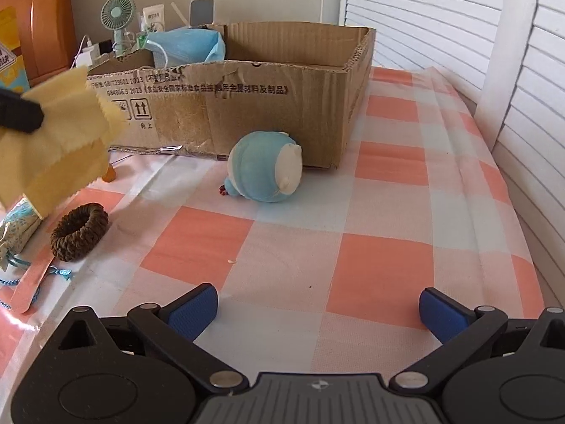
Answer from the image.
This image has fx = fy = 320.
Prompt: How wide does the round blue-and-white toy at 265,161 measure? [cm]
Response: Around 4.7 cm across.

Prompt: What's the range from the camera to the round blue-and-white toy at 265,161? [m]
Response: It's 0.179 m away.

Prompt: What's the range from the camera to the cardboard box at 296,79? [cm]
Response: 18.2 cm or so.

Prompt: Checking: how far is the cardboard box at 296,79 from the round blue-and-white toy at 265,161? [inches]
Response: approx 2.2 in

